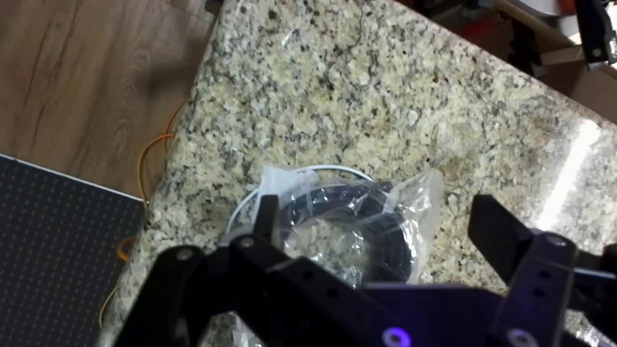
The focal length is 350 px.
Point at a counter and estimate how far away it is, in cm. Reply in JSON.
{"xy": [332, 106], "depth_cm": 29.4}
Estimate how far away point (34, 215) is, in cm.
102.9
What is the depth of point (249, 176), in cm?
28.9
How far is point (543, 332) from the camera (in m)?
0.070
